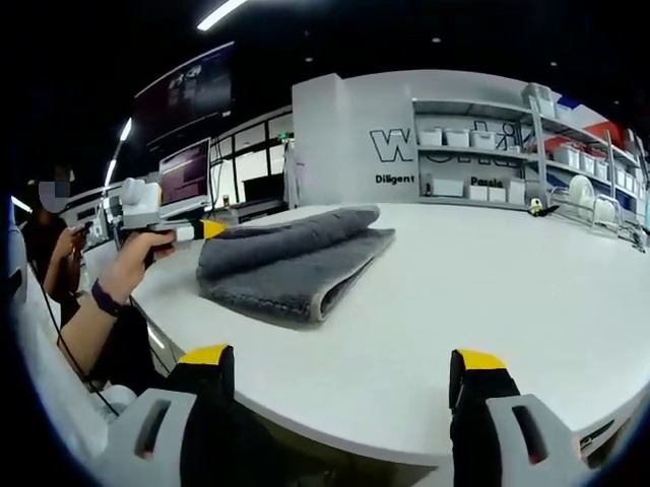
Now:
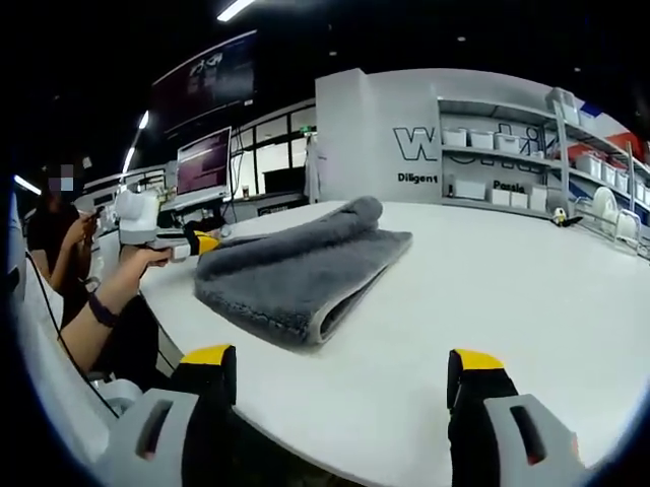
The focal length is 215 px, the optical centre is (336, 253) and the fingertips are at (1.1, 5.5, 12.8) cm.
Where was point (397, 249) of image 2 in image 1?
[382, 243]
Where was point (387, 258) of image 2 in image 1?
[373, 250]
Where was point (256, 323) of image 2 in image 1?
[261, 308]
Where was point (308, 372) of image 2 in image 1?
[308, 352]
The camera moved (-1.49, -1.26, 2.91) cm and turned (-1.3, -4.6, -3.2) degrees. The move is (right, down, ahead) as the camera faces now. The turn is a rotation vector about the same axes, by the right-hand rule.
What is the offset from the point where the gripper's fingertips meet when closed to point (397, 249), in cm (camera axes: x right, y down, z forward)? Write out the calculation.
In image 1: (382, 243)
Lens distortion: too large to triangulate
Estimated depth: about 35.4 cm
Right of the camera: about 10.3 cm
Down from the camera: about -0.8 cm
From the fingertips = (right, down, depth) - fingertips = (10.3, -0.8, 35.4) - (1.1, 5.5, 12.8) = (9.2, -6.3, 22.6) cm
Between the fingers? no
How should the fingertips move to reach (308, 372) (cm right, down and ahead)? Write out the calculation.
In image 1: (308, 352)
Lens distortion: too large to triangulate
Estimated depth: about 14.0 cm
Right of the camera: about -2.1 cm
Down from the camera: about 8.8 cm
From the fingertips = (right, down, depth) - fingertips = (-2.1, 8.8, 14.0) - (1.1, 5.5, 12.8) = (-3.2, 3.3, 1.2) cm
Between the fingers? no
